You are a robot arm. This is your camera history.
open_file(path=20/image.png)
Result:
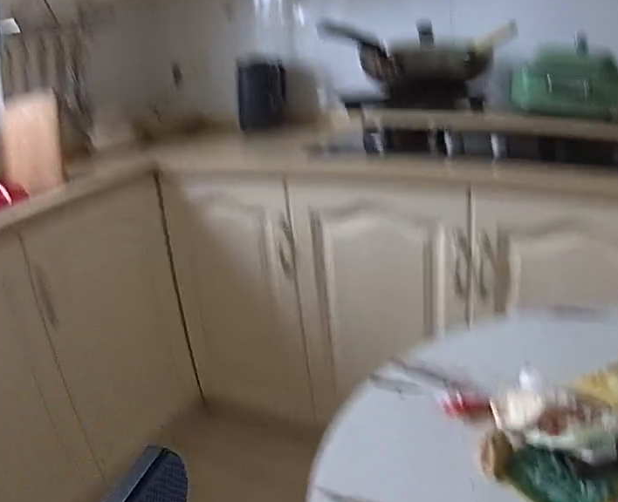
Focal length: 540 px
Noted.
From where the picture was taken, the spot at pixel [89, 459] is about 1.35 metres away.
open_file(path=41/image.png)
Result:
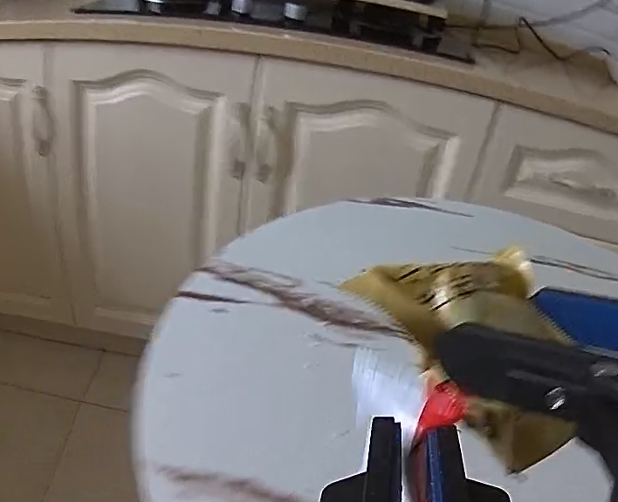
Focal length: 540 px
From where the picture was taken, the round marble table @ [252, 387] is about 0.38 metres away.
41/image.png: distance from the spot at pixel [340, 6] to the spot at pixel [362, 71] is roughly 0.33 metres
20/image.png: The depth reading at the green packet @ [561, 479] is 0.33 metres.
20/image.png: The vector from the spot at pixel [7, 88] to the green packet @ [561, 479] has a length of 1.88 metres.
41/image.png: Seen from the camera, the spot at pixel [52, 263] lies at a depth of 1.24 metres.
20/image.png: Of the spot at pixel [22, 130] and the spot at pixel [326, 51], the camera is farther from the spot at pixel [326, 51].
